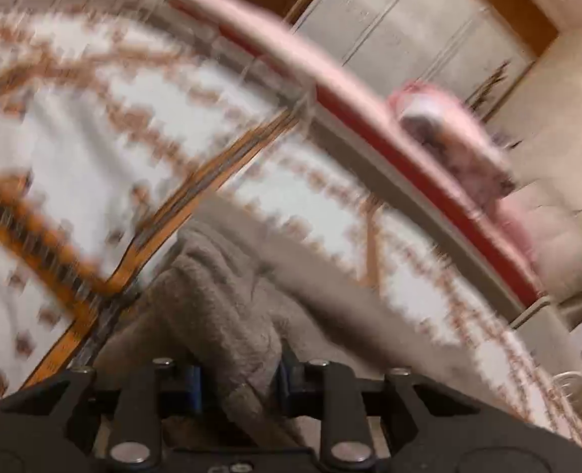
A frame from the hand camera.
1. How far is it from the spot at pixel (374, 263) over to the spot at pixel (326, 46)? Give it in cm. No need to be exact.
Straight-line distance, the spot at pixel (374, 263) to the spot at pixel (326, 46): 343 centimetres.
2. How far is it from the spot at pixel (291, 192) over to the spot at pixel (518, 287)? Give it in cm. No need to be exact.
Straight-line distance, the spot at pixel (291, 192) to the spot at pixel (518, 287): 120 centimetres.
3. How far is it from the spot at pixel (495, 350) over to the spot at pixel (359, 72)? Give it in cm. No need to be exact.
Straight-line distance, the spot at pixel (495, 350) to the spot at pixel (359, 72): 334 centimetres.
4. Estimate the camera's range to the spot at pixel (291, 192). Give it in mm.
The distance from the camera to the spot at pixel (291, 192) is 397 millimetres.
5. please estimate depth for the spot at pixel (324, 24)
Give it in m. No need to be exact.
The spot at pixel (324, 24) appears at a camera distance of 3.19 metres.
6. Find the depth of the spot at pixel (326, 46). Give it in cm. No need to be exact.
In this image, the depth of the spot at pixel (326, 46) is roughly 328 centimetres.
